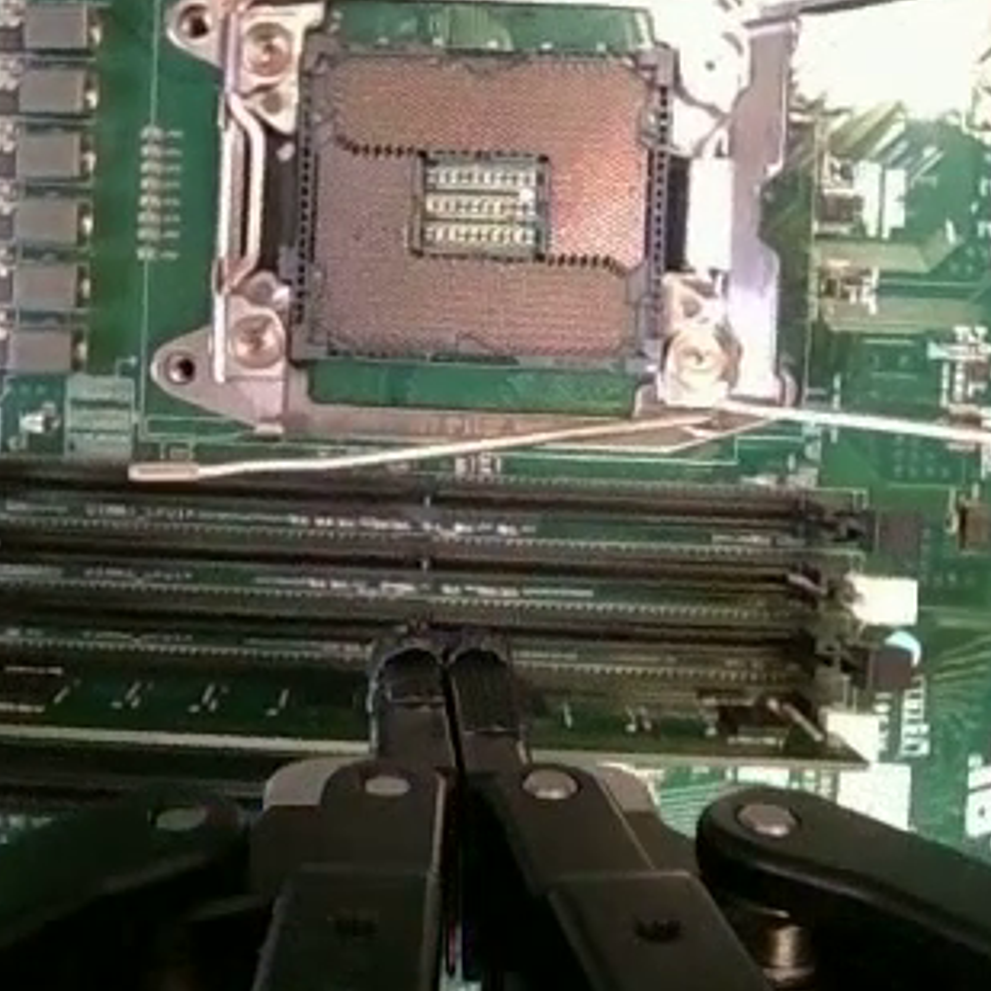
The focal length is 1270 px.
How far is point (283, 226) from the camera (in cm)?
20.4
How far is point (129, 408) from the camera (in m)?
0.206
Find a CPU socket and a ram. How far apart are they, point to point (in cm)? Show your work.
CPU socket: at (482, 210), depth ≈ 20.3 cm
Ram: at (129, 684), depth ≈ 19.7 cm
Gap across the image ≈ 9.3 cm
Depth gap = 20.3 - 19.7 = 0.6 cm
Straight-line distance = √(gap across the image² + depth gap²) = √(9.3² + 0.6²) = 9.3 cm
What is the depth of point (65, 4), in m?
0.200
